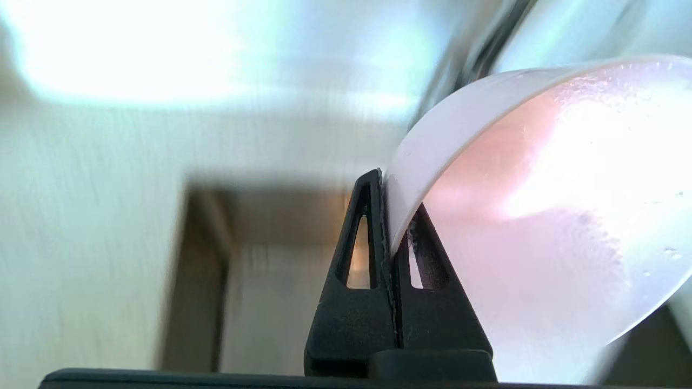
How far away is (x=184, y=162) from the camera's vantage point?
0.343 metres

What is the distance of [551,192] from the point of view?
15.5 centimetres

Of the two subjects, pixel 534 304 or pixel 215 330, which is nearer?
pixel 534 304

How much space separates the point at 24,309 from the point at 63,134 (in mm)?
162

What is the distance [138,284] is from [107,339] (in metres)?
0.042

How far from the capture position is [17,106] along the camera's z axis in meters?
0.337

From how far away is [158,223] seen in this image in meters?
0.307

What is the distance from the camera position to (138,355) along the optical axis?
257 mm

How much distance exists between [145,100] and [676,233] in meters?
0.424

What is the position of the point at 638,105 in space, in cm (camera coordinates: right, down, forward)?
(9.8, -3.1, 12.1)

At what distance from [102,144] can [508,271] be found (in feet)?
1.183

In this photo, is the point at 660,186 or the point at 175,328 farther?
the point at 175,328

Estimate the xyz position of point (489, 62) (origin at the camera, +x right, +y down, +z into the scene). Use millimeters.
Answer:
(132, -125, 333)

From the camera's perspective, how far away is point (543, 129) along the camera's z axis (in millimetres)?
139

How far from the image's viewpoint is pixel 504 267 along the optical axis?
15.9 cm

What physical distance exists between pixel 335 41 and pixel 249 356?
15.97 inches

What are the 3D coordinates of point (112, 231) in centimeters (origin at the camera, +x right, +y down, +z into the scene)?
(-19.8, 2.9, 29.6)

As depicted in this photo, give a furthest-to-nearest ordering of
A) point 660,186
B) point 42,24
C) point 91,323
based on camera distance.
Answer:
point 42,24 → point 91,323 → point 660,186

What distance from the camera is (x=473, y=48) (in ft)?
1.096

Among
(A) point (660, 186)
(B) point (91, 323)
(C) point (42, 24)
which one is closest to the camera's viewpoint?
(A) point (660, 186)

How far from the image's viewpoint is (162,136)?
352 millimetres

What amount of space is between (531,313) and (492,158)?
0.068 m

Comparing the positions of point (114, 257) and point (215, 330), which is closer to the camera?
point (114, 257)
